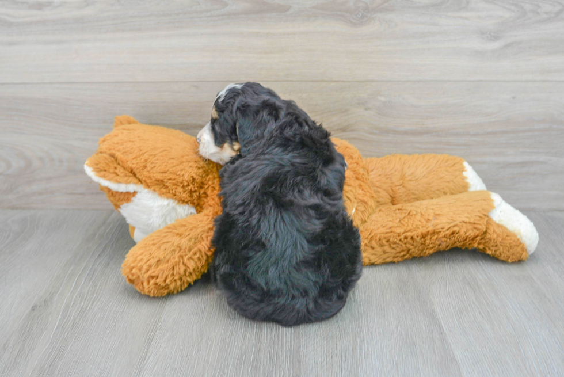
[request] Could you tell me the width of the puppy at <278, 210> in cm? Just the number.
[reply] 14.5
[request] Could you tell me the width of the orange plush toy at <371, 202> in cm? Just the number.
[reply] 25.3
[request] Which would the camera see as farther away: the puppy at <278, 210> or the orange plush toy at <371, 202>?
[reply] orange plush toy
[request] How long would the orange plush toy at <371, 202> be if I held it up to a ruler in cm? Just the number.
[reply] 58.9
